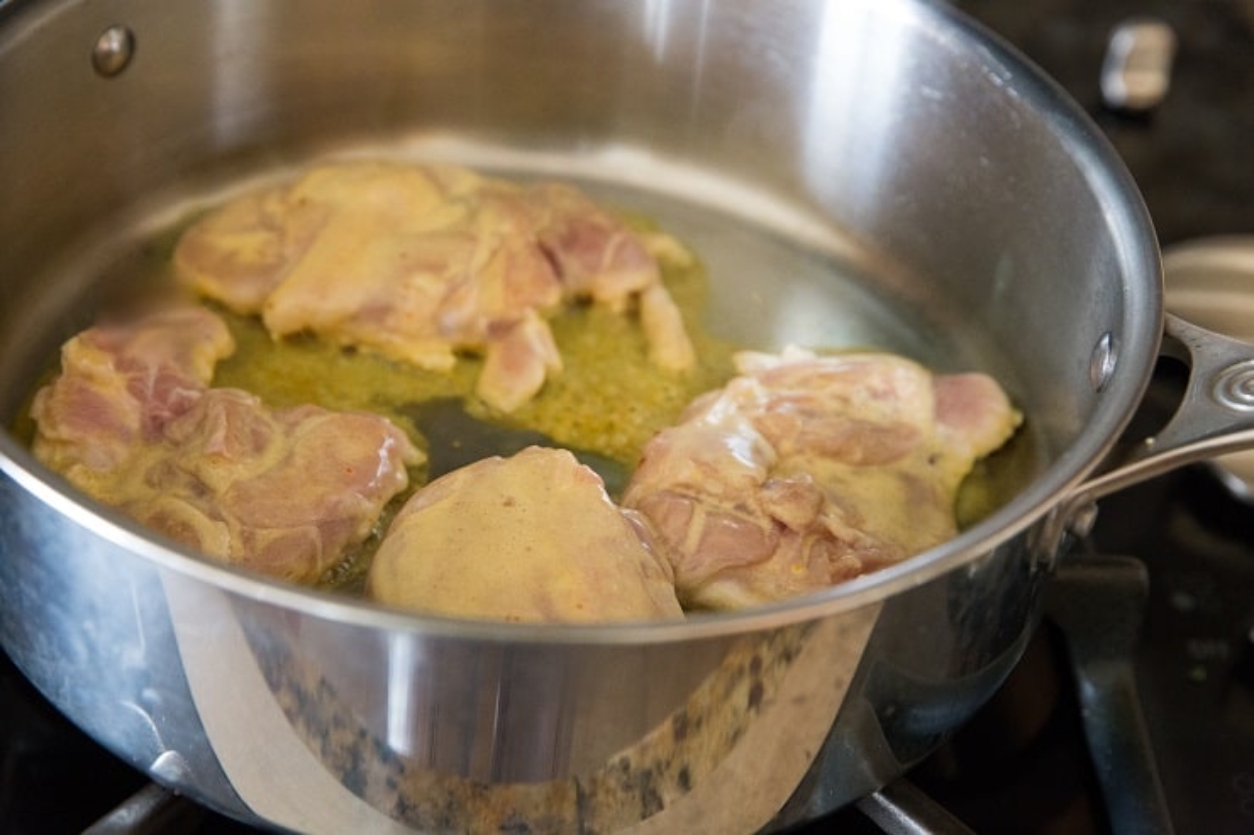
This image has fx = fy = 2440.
length (the pale raw meat at pixel (429, 270)):
133 millimetres
